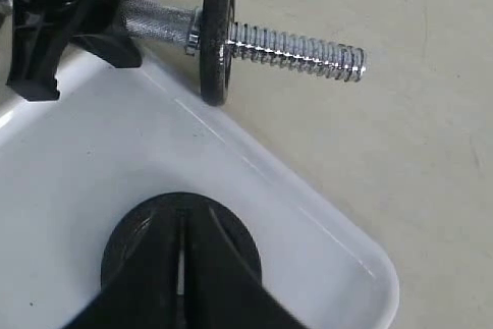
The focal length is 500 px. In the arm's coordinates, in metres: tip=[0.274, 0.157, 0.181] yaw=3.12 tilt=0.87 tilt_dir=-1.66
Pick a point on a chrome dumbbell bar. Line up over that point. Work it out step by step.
Chrome dumbbell bar: pixel (148, 20)
Going straight down, the gripper lands at: (153, 325)
Error right in the picture ≈ -0.013 m
Error up in the picture ≈ 0.153 m
Picture right, in the arm's axes = (cos(yaw), sin(yaw)) = (cos(3.12), sin(3.12)) = (-1.000, 0.022)
Picture up, in the arm's axes = (-sin(yaw), cos(yaw)) = (-0.022, -1.000)
Move = error right × picture right + error up × picture up = -0.013 × (-1.000, 0.022) + 0.153 × (-0.022, -1.000) = (0.010, -0.153) m
Goal = tip + move = (0.274, 0.157) + (0.010, -0.153) = (0.284, 0.004) m
Distance to move = √(0.010² + (-0.153)²) = 0.153 m
Already lined up (within 0.02 m)? 0.153 ≥ 0.02, so no
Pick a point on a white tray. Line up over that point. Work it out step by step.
White tray: pixel (3, 222)
Going straight down, the gripper lands at: (153, 325)
Error right in the picture ≈ -0.091 m
Error up in the picture ≈ 0.054 m
Picture right, in the arm's axes = (cos(yaw), sin(yaw)) = (cos(3.12), sin(3.12)) = (-1.000, 0.022)
Picture up, in the arm's axes = (-sin(yaw), cos(yaw)) = (-0.022, -1.000)
Move = error right × picture right + error up × picture up = -0.091 × (-1.000, 0.022) + 0.054 × (-0.022, -1.000) = (0.090, -0.056) m
Goal = tip + move = (0.274, 0.157) + (0.090, -0.056) = (0.364, 0.101) m
Distance to move = √(0.090² + (-0.056)²) = 0.106 m
Already lined up (within 0.02 m)? 0.106 ≥ 0.02, so no
